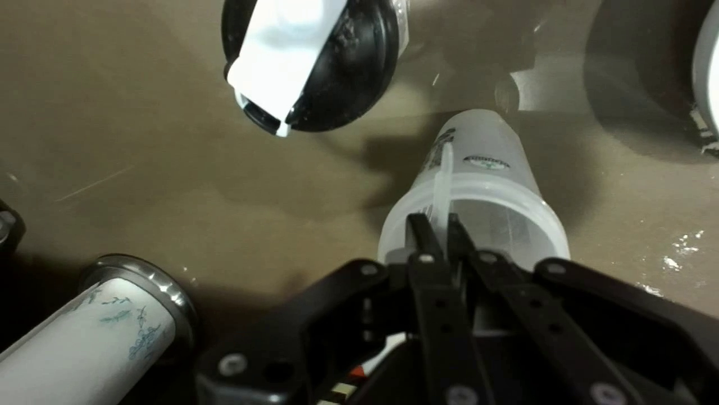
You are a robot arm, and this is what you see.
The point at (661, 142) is 0.0 inches above the countertop.
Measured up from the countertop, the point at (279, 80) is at 6.6 inches.
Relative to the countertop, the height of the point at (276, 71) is 6.6 inches.
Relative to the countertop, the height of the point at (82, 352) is 4.7 inches.
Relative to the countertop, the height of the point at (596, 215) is 0.0 inches.
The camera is 13.9 inches above the countertop.
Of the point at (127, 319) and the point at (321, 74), the point at (127, 319) is lower.
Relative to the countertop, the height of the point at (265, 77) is 6.6 inches.
